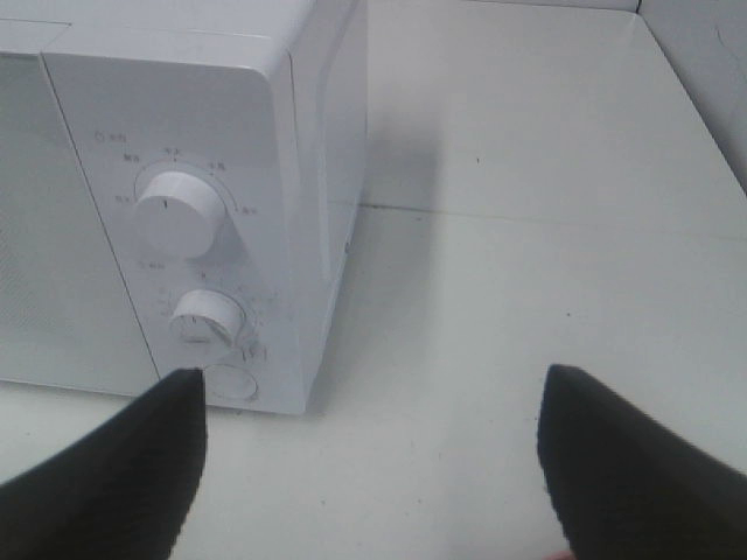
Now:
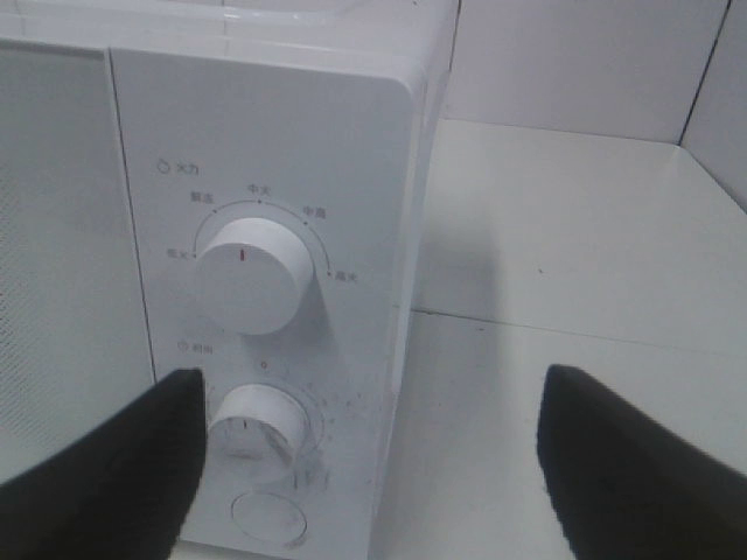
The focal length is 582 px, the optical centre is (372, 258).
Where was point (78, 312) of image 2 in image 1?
[57, 243]
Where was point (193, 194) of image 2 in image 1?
[125, 156]
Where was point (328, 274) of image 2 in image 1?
[236, 210]
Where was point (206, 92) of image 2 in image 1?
[119, 83]
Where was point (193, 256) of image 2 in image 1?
[134, 200]
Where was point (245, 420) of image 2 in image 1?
[193, 317]
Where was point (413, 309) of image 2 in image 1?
[361, 204]
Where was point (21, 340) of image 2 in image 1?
[18, 265]
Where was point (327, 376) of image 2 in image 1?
[251, 281]
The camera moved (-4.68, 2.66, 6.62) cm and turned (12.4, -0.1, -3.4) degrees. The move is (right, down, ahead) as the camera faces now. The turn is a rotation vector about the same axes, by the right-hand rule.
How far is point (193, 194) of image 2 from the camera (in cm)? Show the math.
Same point in image 1: (125, 156)
Lens distortion: small
Without the rotation = (125, 156) rotated by (-12.4, 0.1, 3.4) degrees = (133, 269)
Disparity in y = 269 − 194 = 75 px
Pixels from centre = 269 − 258 = 11 px
Depth = (focal length × move down − pixels from centre × move ahead) ÷ disparity = (582 × 2.66 − 11 × 6.62) ÷ 75 = (1548.12 − 72.82) ÷ 75 = 1475.3 ÷ 75 = 19.7 cm
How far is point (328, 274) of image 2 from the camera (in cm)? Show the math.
Same point in image 1: (236, 210)
Lens distortion: small
Without the rotation = (236, 210) rotated by (-12.4, 0.1, 3.4) degrees = (236, 328)
Disparity in x = 236 − 328 = -92 px
Pixels from centre = 236 − 372 = -136 px
Depth = (focal length × move right − pixels from centre × move ahead) ÷ disparity = (582 × (-4.68) − (-136) × 6.62) ÷ (-92) = (-2723.76 − (-900.32)) ÷ (-92) = -1823.44 ÷ (-92) = 19.8 cm
